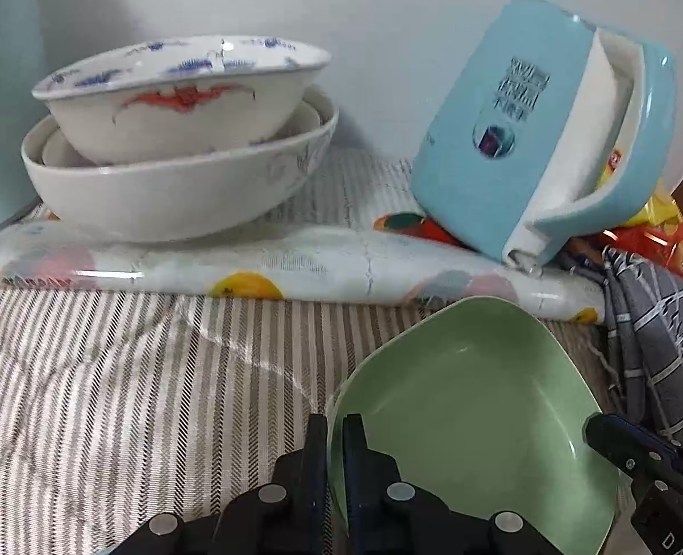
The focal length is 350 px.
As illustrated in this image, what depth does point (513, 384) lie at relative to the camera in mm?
160

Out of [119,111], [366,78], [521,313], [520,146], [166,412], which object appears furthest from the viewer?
[366,78]

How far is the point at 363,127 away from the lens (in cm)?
32.0

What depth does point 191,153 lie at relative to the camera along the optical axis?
0.14 meters

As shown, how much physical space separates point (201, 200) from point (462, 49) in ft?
0.90

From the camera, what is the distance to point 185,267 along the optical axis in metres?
0.17

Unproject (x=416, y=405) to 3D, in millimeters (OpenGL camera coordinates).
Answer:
(33, -55, -143)

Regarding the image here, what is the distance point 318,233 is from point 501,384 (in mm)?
134

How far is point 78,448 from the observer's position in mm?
110

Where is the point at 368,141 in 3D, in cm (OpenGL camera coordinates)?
(2.7, 13.6, -33.0)

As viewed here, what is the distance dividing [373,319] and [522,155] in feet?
0.47

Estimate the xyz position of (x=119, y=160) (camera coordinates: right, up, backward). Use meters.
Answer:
(-0.100, 0.058, -0.131)

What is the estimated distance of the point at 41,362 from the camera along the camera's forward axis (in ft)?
0.42

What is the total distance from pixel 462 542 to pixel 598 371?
24.3cm

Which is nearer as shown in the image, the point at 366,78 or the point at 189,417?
the point at 189,417

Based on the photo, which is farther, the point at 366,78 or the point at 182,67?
the point at 366,78

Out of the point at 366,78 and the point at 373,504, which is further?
the point at 366,78

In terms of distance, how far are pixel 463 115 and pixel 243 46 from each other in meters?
0.17

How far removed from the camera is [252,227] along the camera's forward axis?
0.20 meters

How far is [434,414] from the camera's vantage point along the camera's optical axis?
0.470ft

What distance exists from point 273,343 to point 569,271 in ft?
0.83

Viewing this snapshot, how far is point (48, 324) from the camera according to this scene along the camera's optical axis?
14.3cm

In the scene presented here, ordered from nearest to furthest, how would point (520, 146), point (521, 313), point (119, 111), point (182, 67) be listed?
point (119, 111)
point (521, 313)
point (520, 146)
point (182, 67)
